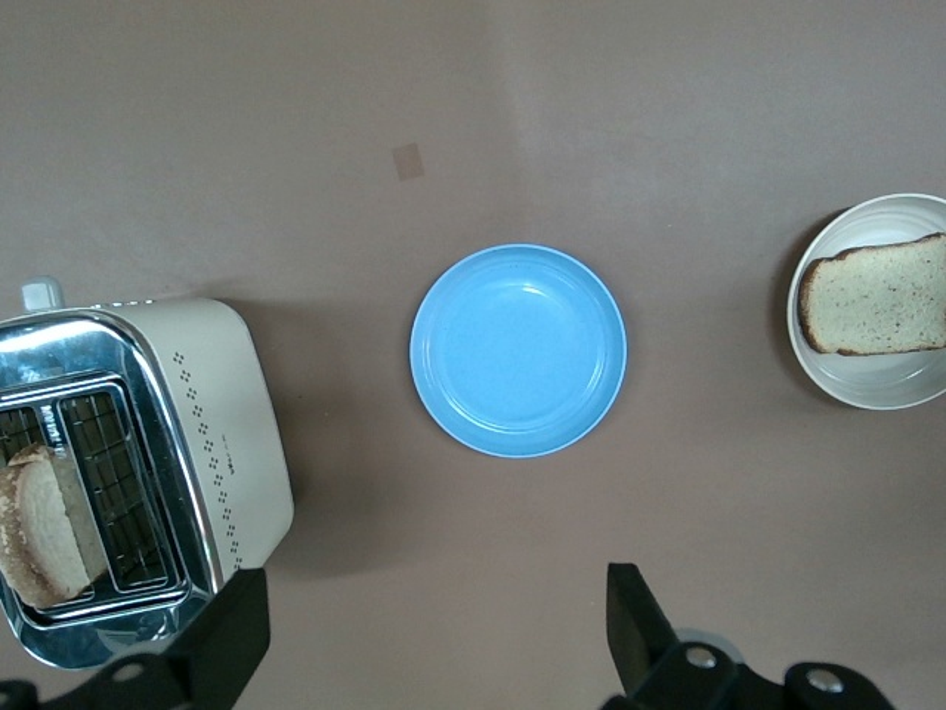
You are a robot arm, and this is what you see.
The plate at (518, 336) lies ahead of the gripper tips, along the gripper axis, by 383mm.
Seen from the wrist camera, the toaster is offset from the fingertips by 206mm left.
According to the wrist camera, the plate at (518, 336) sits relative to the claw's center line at 52mm up.
